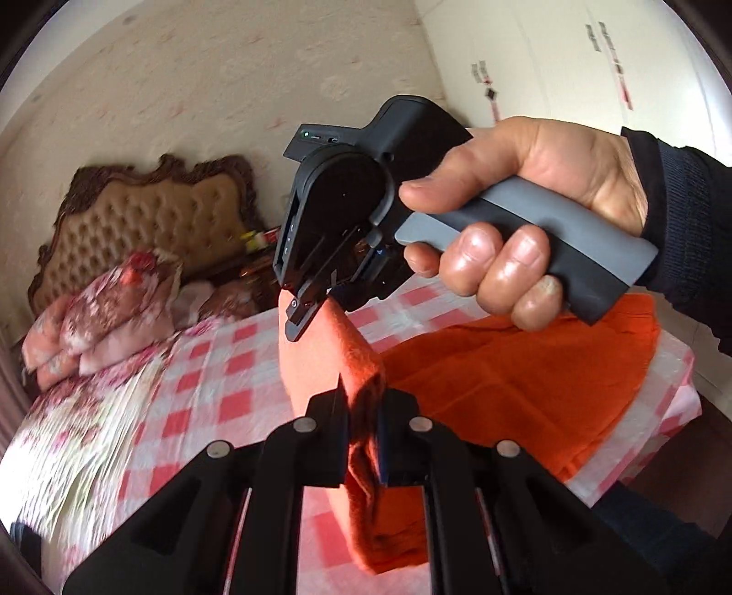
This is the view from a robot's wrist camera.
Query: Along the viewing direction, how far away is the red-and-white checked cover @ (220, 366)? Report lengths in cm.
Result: 44
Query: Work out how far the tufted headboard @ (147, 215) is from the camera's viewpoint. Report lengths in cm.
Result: 117
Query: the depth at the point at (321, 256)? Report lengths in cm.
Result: 14
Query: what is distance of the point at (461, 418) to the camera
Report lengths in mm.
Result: 243
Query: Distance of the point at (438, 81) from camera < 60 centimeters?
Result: no
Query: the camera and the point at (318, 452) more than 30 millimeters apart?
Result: yes
